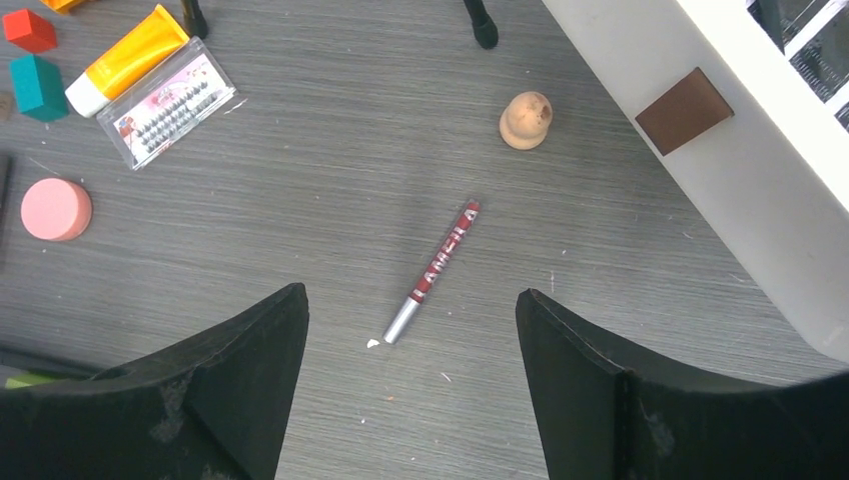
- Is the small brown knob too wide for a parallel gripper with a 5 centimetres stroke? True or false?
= false
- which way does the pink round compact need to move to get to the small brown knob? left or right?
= right
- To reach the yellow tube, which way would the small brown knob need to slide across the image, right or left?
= left
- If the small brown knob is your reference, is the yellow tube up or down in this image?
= up
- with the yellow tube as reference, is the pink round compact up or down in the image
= down
